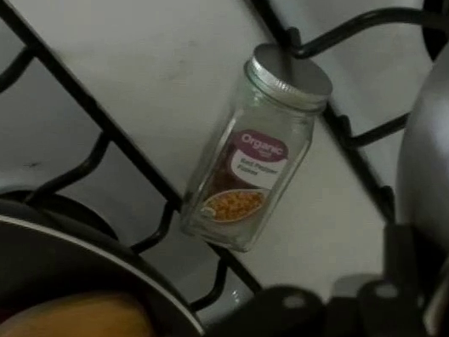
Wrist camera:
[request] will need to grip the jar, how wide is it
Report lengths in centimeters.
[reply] Roughly 4.4 centimetres.
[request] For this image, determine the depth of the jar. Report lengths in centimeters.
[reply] The depth is 29.9 centimetres.
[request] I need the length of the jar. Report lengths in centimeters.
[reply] Estimated 10.6 centimetres.
